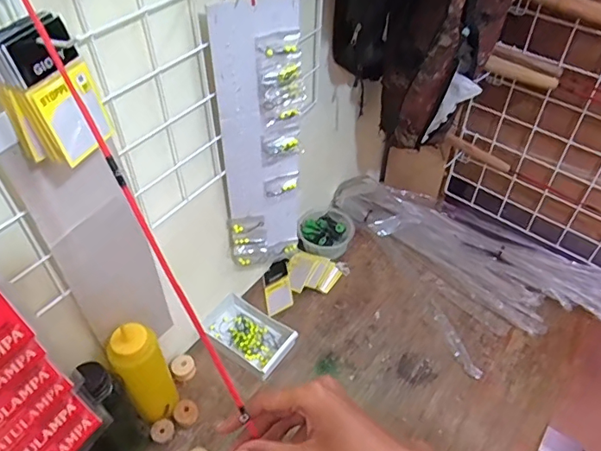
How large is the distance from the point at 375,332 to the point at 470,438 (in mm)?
204

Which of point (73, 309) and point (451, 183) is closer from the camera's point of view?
point (73, 309)

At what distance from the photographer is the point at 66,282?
0.505 meters

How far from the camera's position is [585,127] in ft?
2.531

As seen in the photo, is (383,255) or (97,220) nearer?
(97,220)

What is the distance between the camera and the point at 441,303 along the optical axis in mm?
835

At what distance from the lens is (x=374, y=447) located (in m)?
0.380

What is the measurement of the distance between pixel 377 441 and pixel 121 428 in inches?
15.01

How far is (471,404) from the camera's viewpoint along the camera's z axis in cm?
72.5

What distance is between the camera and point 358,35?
25.66 inches

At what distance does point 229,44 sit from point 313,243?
42.7 cm

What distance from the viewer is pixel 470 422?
71.3 centimetres

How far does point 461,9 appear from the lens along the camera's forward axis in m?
0.608

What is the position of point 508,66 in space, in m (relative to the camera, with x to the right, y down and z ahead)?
(0.320, -0.245, 0.766)

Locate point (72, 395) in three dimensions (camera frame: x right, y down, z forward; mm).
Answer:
(-234, 174, 511)

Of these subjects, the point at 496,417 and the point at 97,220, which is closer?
the point at 97,220

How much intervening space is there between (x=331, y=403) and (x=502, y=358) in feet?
1.575

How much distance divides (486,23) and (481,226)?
457 mm

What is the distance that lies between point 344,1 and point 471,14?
0.169 meters

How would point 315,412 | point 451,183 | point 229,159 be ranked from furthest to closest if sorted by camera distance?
1. point 451,183
2. point 229,159
3. point 315,412

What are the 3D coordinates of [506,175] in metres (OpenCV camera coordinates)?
(0.372, -0.090, 0.900)

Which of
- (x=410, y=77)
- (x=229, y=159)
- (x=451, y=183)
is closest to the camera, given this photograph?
(x=229, y=159)

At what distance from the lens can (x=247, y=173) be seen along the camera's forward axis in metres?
0.643
